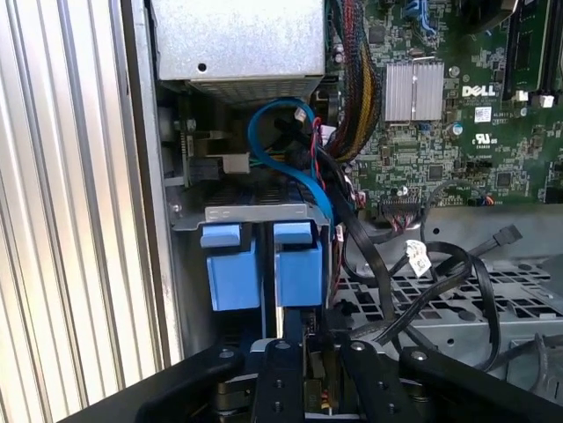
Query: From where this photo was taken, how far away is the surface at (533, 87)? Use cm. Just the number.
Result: 24.2
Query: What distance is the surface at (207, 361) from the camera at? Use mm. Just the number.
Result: 103
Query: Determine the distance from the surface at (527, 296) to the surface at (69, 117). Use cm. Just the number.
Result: 39.4
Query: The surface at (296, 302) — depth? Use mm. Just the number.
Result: 160
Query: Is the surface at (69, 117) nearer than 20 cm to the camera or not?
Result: no
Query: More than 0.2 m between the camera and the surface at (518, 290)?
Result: yes
